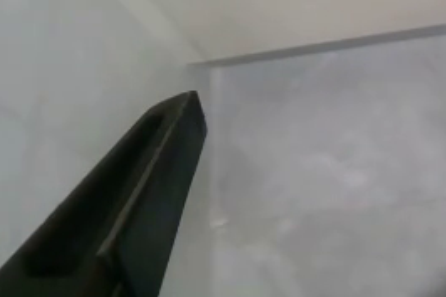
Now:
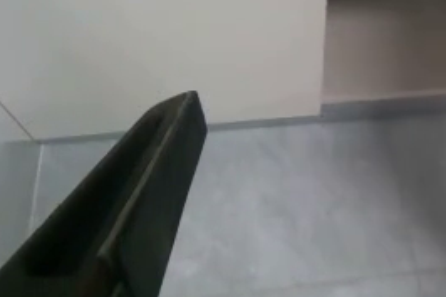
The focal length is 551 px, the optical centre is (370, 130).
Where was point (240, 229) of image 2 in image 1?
[403, 141]
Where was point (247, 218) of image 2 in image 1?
[409, 131]
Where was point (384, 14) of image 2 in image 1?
out of view
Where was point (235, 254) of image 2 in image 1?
[400, 165]
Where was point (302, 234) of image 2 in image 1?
out of view
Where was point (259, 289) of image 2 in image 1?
[425, 199]
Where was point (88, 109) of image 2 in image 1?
[255, 28]
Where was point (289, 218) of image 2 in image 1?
out of view
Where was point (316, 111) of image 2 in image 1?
out of view
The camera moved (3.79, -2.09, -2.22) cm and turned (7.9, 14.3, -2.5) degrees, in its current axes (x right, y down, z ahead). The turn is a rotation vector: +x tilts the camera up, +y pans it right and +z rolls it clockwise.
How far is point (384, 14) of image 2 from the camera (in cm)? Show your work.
Match in image 1: out of view, so can't triangulate
Estimated depth: about 90.0 cm
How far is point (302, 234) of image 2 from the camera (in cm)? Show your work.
Match in image 1: out of view, so can't triangulate
Estimated depth: about 84.4 cm
